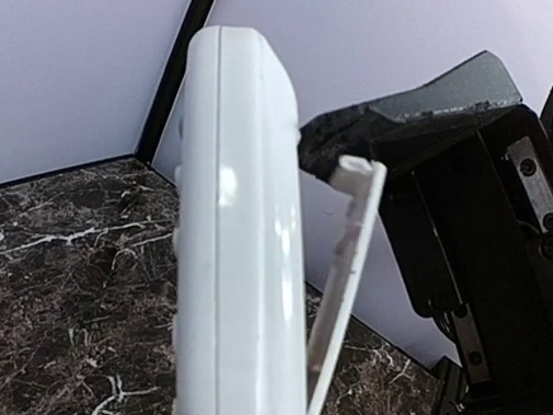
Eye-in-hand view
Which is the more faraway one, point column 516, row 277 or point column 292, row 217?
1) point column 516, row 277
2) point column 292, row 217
1) point column 516, row 277
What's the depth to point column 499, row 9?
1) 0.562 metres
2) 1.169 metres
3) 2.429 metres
1) 0.562 metres
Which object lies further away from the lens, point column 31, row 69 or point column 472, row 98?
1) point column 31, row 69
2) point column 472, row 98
1) point column 31, row 69
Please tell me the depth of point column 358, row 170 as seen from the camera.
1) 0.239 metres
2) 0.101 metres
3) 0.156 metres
2) 0.101 metres
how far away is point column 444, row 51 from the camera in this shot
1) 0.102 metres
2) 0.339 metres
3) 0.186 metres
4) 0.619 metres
4) 0.619 metres
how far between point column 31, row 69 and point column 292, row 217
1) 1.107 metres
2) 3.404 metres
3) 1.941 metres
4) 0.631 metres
4) 0.631 metres
